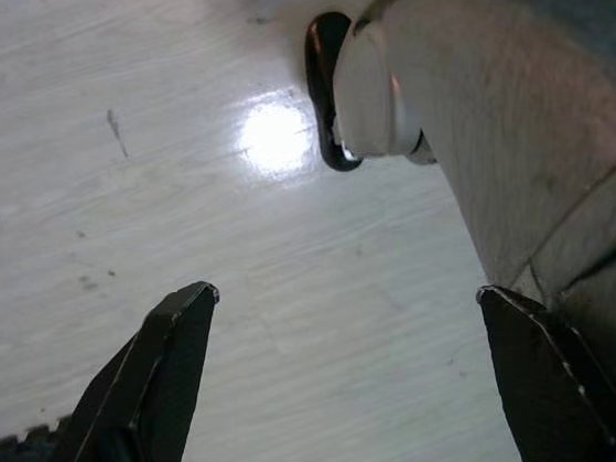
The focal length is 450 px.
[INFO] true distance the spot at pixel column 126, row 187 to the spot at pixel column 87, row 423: 55.4 cm.
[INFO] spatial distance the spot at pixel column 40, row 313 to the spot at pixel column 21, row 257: 8.6 cm.
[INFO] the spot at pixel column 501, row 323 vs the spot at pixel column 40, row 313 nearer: The spot at pixel column 501, row 323.
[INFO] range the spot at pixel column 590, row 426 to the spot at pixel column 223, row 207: 55.7 cm.
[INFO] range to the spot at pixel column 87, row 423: 6.8 cm.
